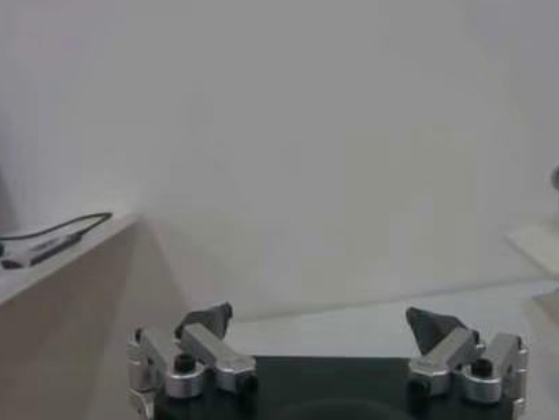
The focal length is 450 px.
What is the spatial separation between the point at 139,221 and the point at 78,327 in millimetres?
224

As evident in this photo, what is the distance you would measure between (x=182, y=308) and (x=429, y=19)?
55.7 cm

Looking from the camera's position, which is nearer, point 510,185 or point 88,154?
point 510,185

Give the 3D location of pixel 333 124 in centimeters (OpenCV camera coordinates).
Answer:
(7.6, -12.0, 62.6)

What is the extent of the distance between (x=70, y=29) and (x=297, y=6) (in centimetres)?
32.8

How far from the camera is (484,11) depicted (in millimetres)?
565

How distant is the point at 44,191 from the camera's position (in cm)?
71.7

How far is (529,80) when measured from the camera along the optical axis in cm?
57.4

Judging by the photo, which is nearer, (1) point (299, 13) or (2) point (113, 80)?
(1) point (299, 13)

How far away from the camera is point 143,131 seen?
26.37 inches

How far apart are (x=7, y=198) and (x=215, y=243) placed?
34.2cm

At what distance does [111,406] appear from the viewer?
80.2 centimetres

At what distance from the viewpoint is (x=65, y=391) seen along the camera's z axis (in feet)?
2.66

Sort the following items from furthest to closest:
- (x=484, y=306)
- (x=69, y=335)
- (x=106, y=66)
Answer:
(x=69, y=335) → (x=106, y=66) → (x=484, y=306)

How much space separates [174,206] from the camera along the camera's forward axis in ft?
2.26

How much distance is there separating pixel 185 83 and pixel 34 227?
337 millimetres

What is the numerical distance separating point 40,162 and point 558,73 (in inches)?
29.65

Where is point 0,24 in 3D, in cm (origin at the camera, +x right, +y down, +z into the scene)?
(-40.4, -26.9, 66.7)

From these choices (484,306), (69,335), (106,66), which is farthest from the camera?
(69,335)

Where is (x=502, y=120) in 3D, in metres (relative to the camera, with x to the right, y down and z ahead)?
(0.302, -0.121, 0.591)

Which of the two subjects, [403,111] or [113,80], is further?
[113,80]

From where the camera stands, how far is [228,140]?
0.65m

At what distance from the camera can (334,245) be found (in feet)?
2.18
